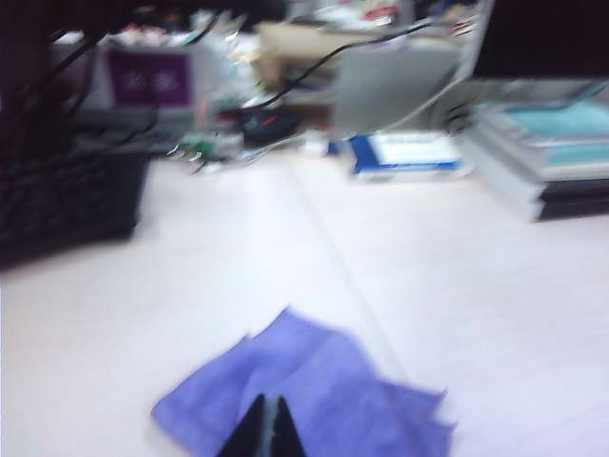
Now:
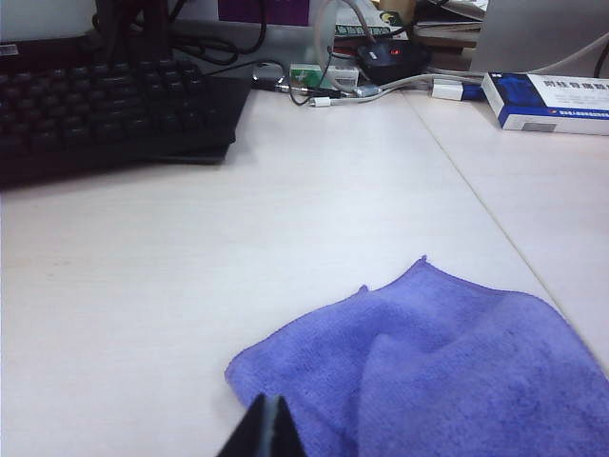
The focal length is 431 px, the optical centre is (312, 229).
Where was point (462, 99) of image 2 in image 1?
[328, 154]
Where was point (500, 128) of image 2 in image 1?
[354, 180]
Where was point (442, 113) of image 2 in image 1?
[311, 170]
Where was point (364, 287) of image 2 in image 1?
[245, 337]
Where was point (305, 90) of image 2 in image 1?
[198, 158]
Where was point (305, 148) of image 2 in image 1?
[200, 216]
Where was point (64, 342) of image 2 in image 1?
[28, 410]
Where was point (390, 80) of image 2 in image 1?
[267, 143]
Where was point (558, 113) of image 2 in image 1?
[393, 167]
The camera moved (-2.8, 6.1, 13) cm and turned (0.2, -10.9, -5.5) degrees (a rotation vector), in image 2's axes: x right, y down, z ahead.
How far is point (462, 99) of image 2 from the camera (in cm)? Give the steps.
Match in image 1: (328, 154)
Lens distortion: small
Without the rotation = (328, 154) rotated by (-0.2, 10.9, 5.5) degrees = (419, 159)
Shift in y = 159 - 99 = 60 px
Pixels from centre = 159 - 229 = -70 px
Depth = (focal length · move down - pixels from centre · move ahead) / shift = (431 · 6.1 - (-70) · 13) / 60 = (2629.1 - (-910)) / 60 = 3539.1 / 60 = 59.0 cm
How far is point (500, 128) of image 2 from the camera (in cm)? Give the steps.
Match in image 1: (354, 180)
Lens distortion: small
Without the rotation = (354, 180) rotated by (-0.2, 10.9, 5.5) degrees = (444, 188)
Shift in y = 188 - 128 = 60 px
Pixels from centre = 188 - 229 = -41 px
Depth = (focal length · move down - pixels from centre · move ahead) / shift = (431 · 6.1 - (-41) · 13) / 60 = (2629.1 - (-533)) / 60 = 3162.1 / 60 = 52.7 cm
